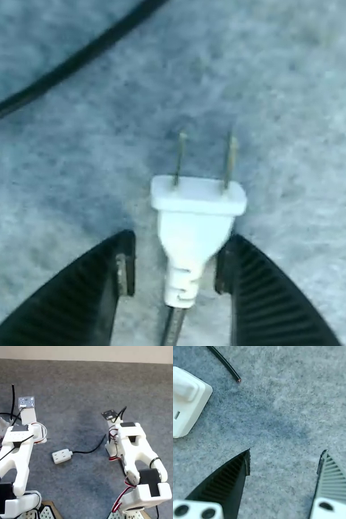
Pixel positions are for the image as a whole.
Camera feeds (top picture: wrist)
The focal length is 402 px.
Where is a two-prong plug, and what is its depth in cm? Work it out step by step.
Location: (194, 216)
Endpoints: (158, 229), (234, 219)
Size in the image = √((234 − 158)² + (229 − 219)²) = 77 px
Physical size ≈ 2.0 cm
Distance = focal length × physical size ÷ size in the image = 402 × 2.0 ÷ 77 = 10.4 cm
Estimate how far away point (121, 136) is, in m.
0.10
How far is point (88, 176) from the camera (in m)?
0.11
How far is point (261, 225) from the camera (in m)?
0.12
